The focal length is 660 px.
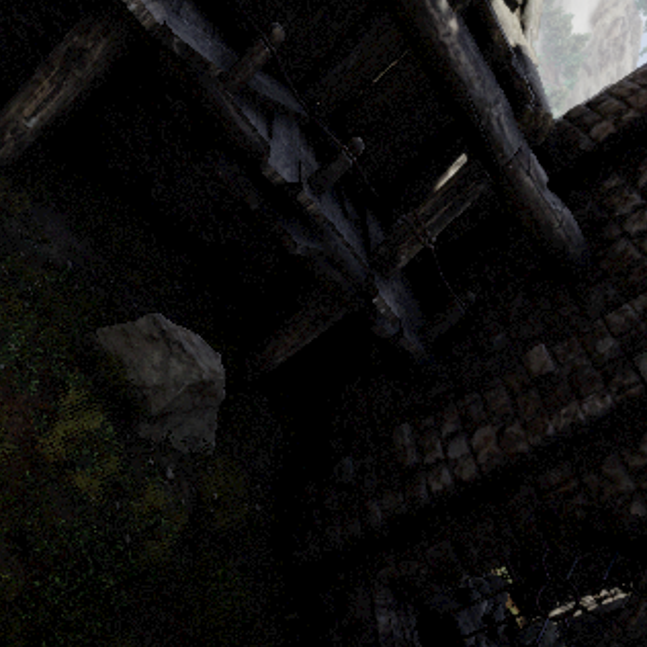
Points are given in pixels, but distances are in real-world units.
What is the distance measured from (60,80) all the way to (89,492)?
4.36 m

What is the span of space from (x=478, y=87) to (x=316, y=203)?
86.8 inches

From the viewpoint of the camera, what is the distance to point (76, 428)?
5687 mm

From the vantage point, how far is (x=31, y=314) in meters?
6.36

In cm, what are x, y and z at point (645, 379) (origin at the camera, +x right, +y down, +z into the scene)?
(342, 70, 741)

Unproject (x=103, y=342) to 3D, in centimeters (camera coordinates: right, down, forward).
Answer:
(-237, 25, 686)

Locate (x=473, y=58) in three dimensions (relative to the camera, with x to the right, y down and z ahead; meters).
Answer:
(1.61, -2.82, 8.19)

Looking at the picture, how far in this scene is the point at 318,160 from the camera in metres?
10.3

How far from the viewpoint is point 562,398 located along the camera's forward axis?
26.1 ft

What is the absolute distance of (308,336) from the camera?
9.43 meters

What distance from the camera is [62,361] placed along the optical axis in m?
6.34

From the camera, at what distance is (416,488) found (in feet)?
26.8

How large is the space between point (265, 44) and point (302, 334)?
11.8 ft

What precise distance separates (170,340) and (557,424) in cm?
450

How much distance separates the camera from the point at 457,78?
8169mm

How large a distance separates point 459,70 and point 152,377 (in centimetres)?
484

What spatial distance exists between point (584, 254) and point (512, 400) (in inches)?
101

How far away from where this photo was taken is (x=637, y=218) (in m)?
9.80
